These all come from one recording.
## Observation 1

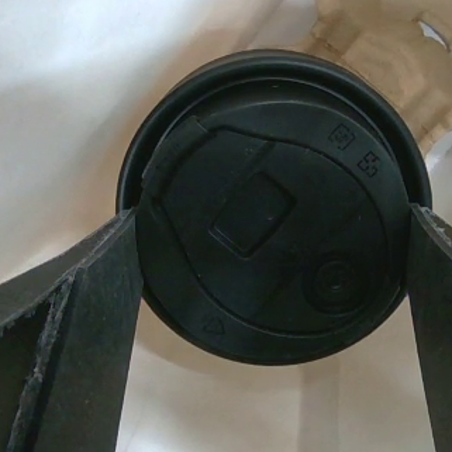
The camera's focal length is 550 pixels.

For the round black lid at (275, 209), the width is 0.077 meters.
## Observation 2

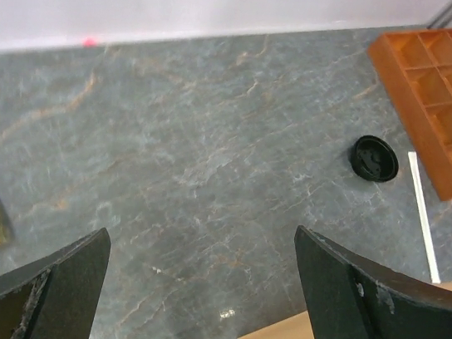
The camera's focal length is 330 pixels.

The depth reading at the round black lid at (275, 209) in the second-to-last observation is 0.142 meters.
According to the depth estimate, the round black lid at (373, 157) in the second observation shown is 0.585 meters from the camera.
